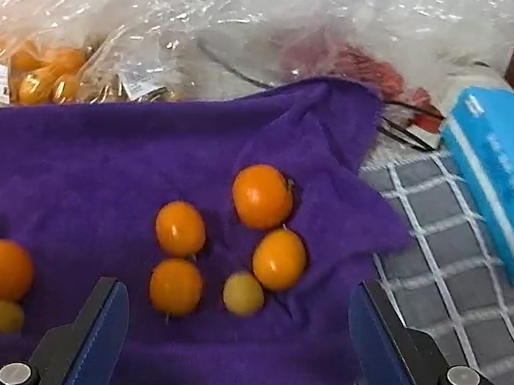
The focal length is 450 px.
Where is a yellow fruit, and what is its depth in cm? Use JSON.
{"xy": [244, 296], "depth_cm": 25.4}
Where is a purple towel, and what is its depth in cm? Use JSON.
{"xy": [75, 181], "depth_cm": 33.2}
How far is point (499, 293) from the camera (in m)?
0.263
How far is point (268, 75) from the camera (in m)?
0.382
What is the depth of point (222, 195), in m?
0.325
